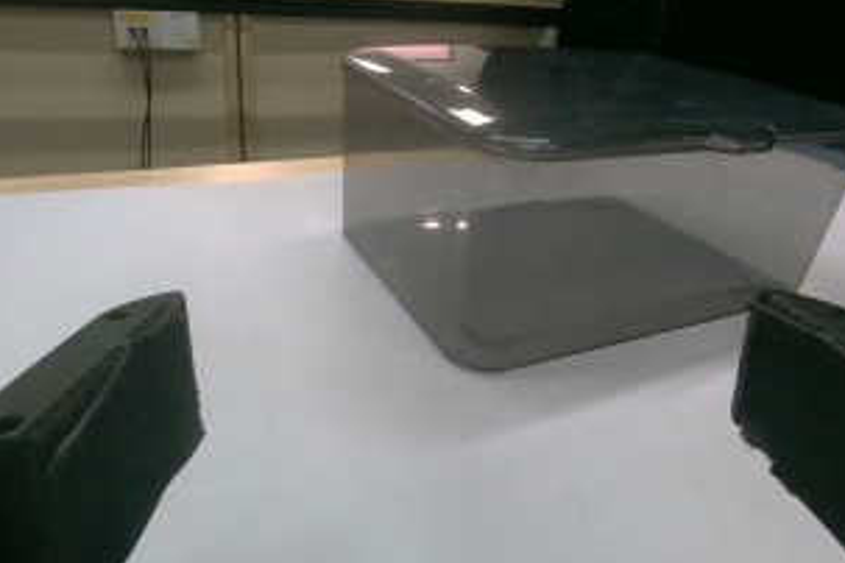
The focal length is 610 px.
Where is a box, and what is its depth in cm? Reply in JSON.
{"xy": [595, 207], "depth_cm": 23.6}
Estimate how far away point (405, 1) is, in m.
1.19
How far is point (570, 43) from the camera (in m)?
1.40
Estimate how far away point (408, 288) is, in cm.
28.9
